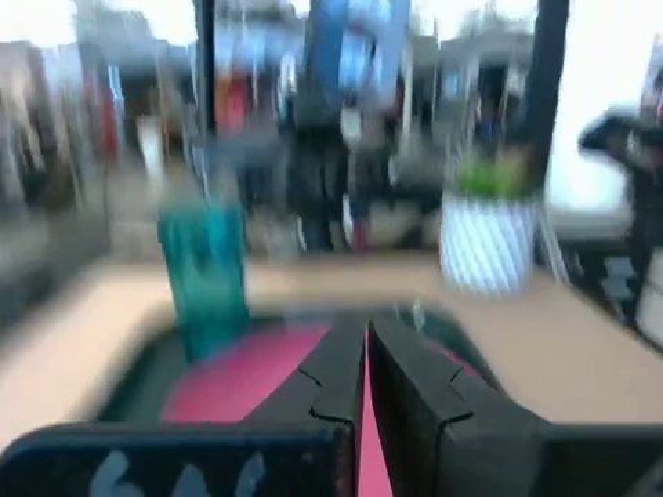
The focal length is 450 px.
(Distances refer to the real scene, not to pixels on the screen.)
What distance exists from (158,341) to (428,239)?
459 millimetres

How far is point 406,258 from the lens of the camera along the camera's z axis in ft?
2.387

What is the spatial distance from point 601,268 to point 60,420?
817mm

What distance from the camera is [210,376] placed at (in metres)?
0.391

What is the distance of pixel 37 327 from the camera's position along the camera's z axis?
1.529ft

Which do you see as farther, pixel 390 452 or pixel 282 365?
pixel 282 365

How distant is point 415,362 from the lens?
0.076 meters

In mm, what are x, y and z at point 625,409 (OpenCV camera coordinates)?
(263, 145, 400)

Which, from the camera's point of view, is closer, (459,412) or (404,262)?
(459,412)

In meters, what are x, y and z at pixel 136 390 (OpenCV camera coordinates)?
(-0.168, 0.122, 0.379)

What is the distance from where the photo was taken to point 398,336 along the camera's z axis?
8.9 cm

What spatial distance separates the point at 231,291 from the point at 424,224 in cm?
40.7

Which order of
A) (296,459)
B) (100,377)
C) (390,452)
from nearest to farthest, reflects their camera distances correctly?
1. (296,459)
2. (390,452)
3. (100,377)

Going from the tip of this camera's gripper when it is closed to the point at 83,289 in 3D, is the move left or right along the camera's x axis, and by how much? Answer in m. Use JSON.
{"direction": "left", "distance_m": 0.320}

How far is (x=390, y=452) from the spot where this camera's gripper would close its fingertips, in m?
0.033

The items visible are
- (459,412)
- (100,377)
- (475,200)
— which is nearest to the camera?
(459,412)

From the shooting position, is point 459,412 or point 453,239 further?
point 453,239

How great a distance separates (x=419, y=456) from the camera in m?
0.066

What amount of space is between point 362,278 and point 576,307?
28.8 centimetres

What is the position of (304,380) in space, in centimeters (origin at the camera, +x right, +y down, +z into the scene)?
(-0.4, 2.1, 6.9)

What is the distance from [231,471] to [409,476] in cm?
4.5

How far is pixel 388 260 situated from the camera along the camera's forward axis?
0.721 metres

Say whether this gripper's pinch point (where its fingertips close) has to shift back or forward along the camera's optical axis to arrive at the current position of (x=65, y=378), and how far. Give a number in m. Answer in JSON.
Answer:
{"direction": "forward", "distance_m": 0.278}

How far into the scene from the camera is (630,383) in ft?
1.439

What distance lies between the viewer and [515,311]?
57.8cm

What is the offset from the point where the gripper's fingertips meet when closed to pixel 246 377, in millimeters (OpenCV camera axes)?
(-83, 93, 280)

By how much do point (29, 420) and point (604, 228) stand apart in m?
0.858
